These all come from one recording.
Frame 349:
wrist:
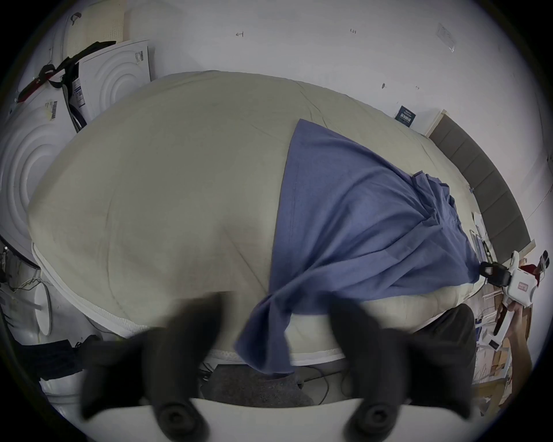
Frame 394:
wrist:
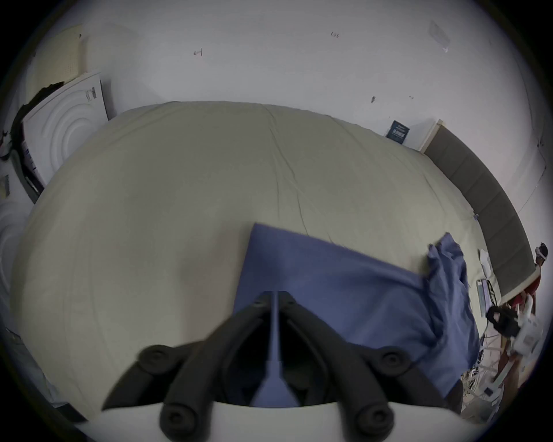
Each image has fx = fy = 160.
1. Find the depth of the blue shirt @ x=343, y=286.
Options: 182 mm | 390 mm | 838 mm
182 mm
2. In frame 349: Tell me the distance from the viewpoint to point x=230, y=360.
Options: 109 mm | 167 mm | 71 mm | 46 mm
109 mm
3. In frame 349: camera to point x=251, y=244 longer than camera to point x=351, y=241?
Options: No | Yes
No
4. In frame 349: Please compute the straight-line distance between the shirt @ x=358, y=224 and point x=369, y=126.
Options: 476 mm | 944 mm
476 mm
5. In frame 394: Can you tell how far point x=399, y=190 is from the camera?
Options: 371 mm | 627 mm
371 mm
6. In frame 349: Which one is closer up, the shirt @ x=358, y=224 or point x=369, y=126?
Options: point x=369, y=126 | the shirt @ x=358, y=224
the shirt @ x=358, y=224
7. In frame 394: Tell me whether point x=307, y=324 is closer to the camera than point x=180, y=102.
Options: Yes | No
Yes
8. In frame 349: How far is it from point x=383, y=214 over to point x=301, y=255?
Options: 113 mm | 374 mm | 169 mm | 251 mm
169 mm
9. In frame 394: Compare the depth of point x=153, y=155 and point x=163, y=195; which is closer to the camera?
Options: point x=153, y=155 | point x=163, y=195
point x=163, y=195
